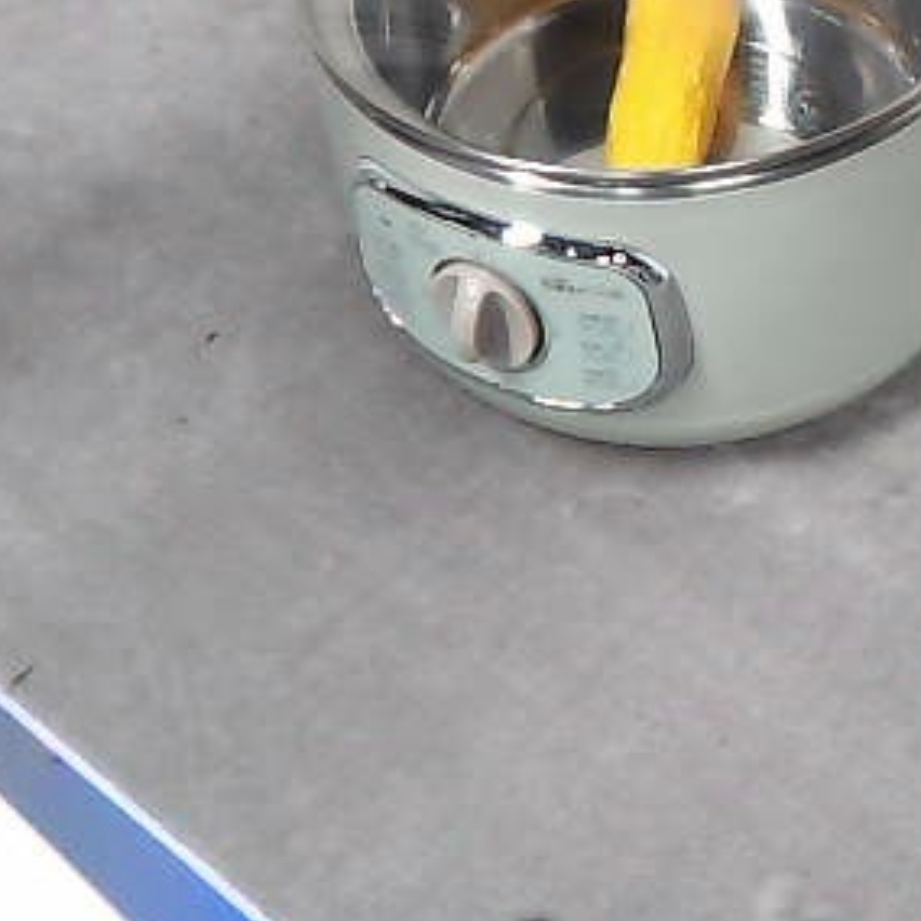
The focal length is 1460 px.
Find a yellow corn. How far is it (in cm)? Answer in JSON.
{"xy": [679, 1], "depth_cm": 53.4}
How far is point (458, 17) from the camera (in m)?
0.555
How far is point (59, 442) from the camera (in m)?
0.554
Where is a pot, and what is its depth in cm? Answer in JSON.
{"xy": [724, 299], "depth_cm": 46.1}
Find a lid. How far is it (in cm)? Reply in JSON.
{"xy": [465, 11], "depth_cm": 55.7}
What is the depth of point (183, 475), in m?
0.545
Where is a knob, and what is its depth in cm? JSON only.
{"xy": [494, 325], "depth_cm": 47.6}
